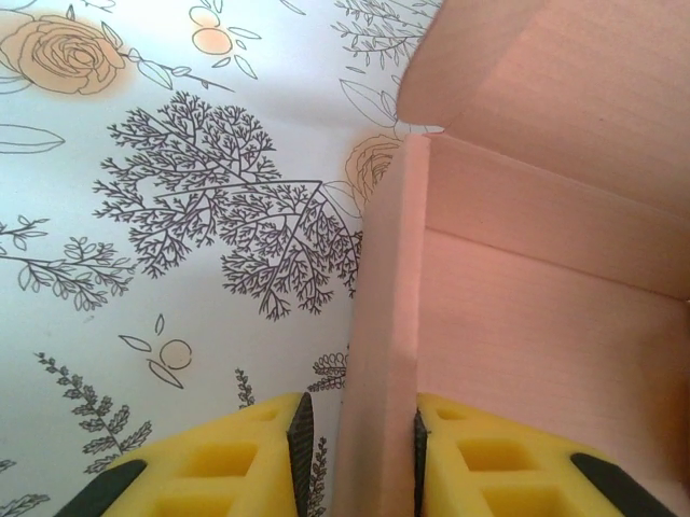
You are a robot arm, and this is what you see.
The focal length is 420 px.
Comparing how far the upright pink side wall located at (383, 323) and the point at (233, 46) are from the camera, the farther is the point at (233, 46).
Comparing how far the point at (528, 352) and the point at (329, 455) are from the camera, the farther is the point at (528, 352).
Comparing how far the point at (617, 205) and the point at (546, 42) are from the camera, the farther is the point at (617, 205).
